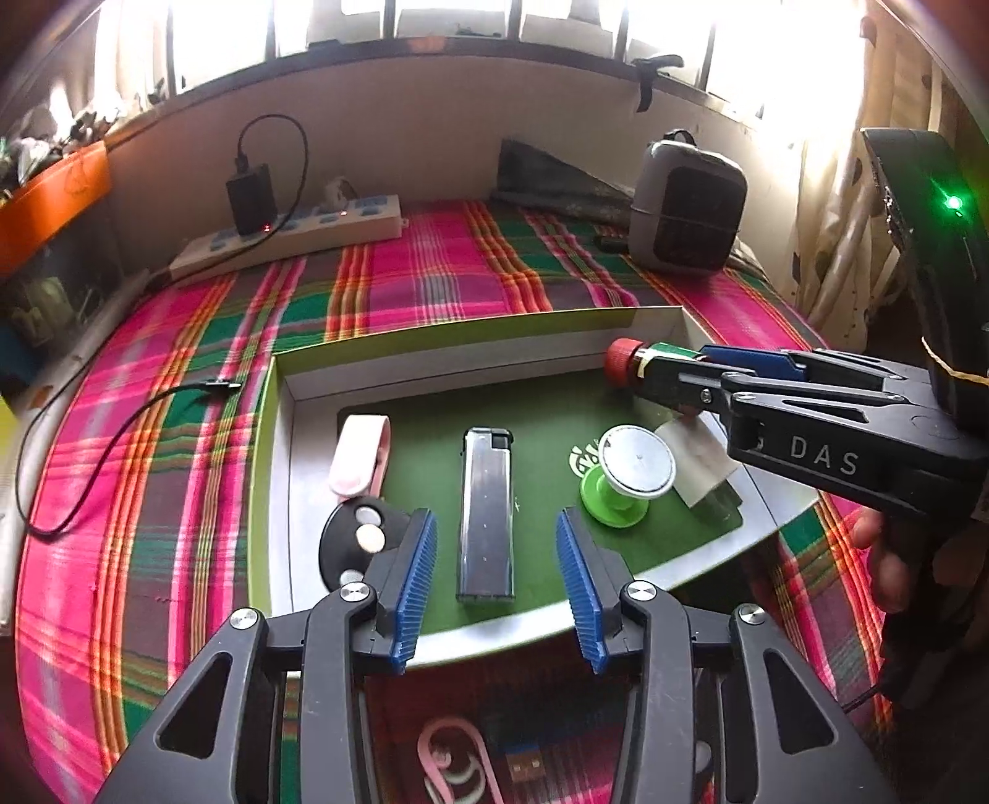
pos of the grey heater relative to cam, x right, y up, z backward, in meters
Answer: (0.170, 0.190, -0.265)
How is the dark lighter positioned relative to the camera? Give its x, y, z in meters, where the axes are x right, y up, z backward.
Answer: (-0.002, -0.038, -0.146)
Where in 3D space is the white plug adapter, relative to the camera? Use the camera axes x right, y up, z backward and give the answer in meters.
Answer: (0.098, -0.016, -0.159)
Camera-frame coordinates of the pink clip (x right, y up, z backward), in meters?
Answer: (-0.052, -0.014, -0.144)
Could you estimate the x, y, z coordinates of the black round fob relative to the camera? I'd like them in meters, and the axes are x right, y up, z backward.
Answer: (-0.046, -0.040, -0.121)
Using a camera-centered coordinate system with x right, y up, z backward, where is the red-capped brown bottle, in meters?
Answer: (0.068, 0.029, -0.183)
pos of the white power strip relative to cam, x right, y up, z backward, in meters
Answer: (-0.190, 0.171, -0.292)
